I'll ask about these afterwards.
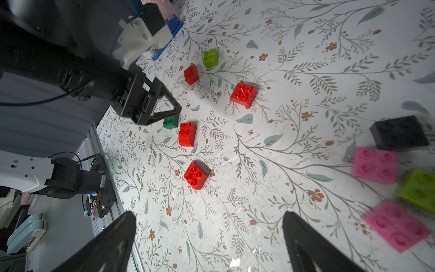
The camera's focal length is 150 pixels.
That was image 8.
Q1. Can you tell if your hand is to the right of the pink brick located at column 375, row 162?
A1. no

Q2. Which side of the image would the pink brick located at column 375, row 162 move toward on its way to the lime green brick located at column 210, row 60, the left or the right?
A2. left

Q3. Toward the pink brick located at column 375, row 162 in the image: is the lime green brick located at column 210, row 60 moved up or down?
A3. down

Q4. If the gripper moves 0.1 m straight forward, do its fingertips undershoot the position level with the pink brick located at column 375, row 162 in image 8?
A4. no

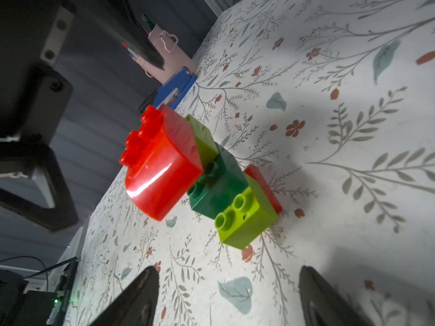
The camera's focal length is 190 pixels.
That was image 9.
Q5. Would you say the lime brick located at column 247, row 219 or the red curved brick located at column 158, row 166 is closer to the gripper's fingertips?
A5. lime brick

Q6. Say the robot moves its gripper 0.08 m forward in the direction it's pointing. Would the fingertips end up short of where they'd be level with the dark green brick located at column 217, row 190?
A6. no

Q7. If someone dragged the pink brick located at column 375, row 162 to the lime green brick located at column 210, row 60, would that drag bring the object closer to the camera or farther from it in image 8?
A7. farther

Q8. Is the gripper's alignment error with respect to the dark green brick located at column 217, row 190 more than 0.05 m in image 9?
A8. no

